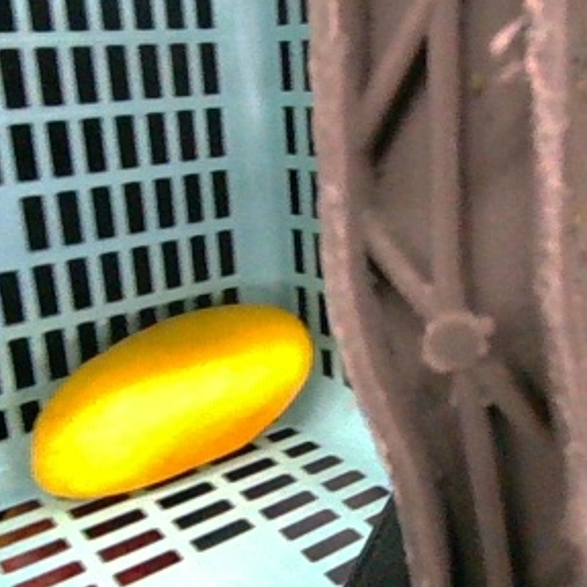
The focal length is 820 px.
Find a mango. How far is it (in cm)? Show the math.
Pixel: (174, 397)
Opposite edges: (31, 454), (312, 342)
Apparent size = sqrt((312 - 31)^2 + (454 - 342)^2) = 302 px
Actual size: about 11.4 cm
Depth = focal length * actual size / apparent size = 820 * 11.4 / 302 = 31.0 cm
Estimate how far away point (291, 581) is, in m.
0.268
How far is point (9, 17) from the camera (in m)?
0.288
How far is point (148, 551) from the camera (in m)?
0.282
